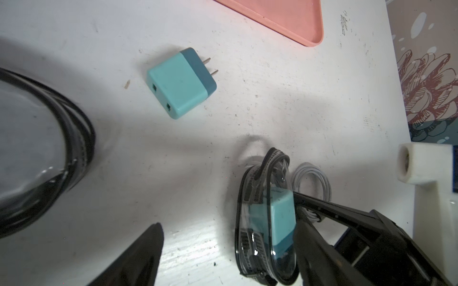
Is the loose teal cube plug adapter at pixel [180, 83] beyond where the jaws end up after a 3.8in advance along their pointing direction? No
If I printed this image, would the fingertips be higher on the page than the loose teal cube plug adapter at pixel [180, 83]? No.
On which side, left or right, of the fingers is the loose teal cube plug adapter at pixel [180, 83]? The answer is left.
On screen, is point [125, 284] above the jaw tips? No.
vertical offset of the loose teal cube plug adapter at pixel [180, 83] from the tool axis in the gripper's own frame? Go 2.7in up.
